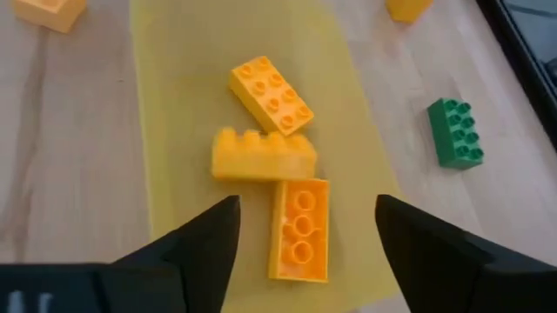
> When shrinking the frame from the right edge only, which survives the crop longest, the yellow block at x=300, y=211 or the green block at x=459, y=150?
the yellow block
> Which way does the yellow block at x=300, y=211 slide in the picture if it's pulled toward the green block at x=459, y=150, left or right?
right
